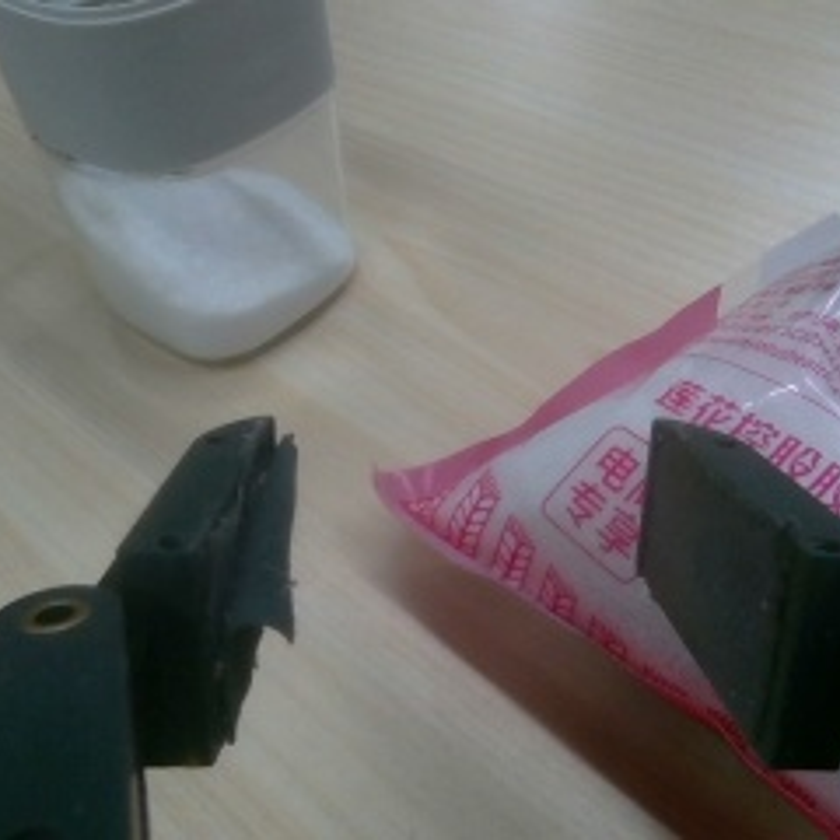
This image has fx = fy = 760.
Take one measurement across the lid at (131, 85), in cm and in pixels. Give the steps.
True span ≈ 7.8 cm
Endpoints: (8, 85), (330, 85)
Span in pixels = 330 − 8 = 322 px
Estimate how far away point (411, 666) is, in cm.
17.0
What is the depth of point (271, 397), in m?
0.225
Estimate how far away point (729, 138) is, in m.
0.302
